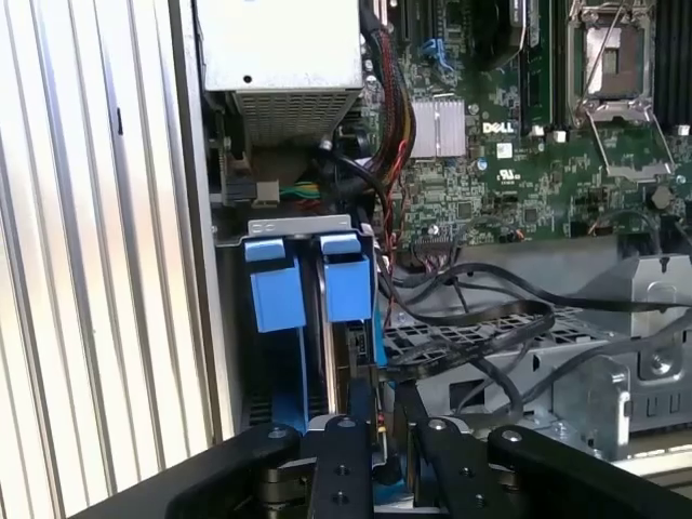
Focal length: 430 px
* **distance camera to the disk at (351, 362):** 198 mm.
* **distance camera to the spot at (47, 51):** 290 mm.
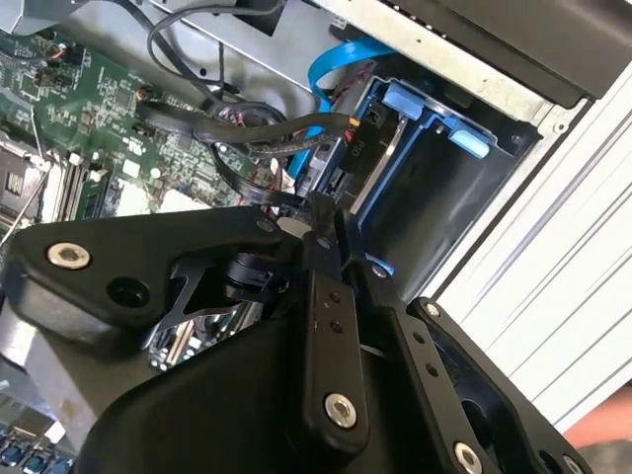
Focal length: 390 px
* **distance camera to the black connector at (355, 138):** 169 mm.
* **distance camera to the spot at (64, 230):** 77 mm.
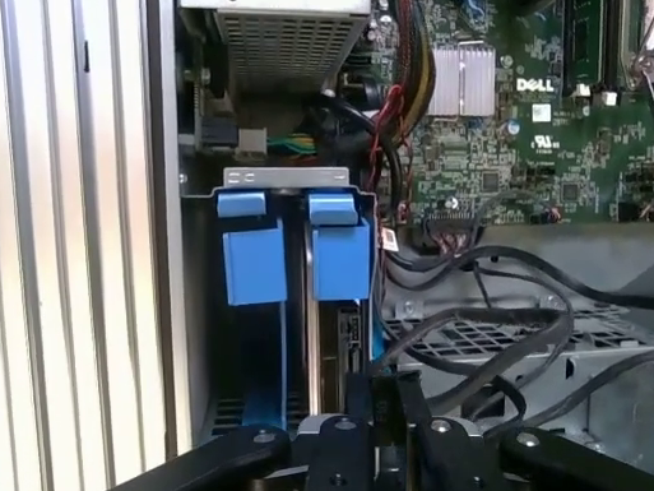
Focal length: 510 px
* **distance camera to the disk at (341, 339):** 190 mm.
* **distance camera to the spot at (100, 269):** 318 mm.
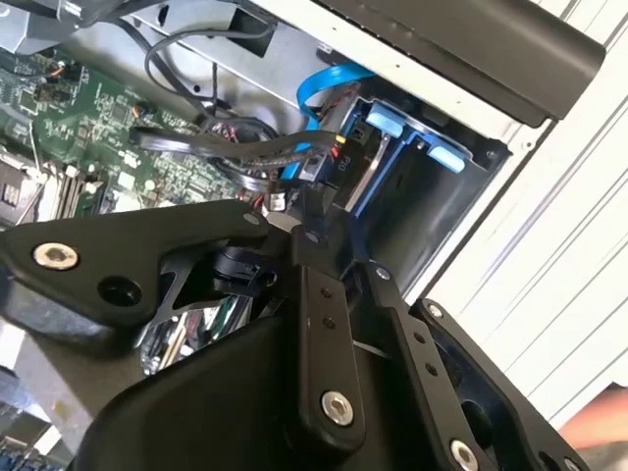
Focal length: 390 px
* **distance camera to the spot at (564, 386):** 387 mm.
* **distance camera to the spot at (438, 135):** 174 mm.
